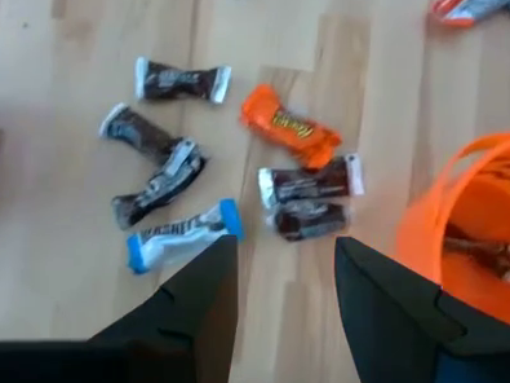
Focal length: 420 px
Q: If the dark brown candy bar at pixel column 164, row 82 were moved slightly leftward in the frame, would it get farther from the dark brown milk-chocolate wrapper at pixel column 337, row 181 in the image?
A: yes
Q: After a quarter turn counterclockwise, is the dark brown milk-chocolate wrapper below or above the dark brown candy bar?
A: above
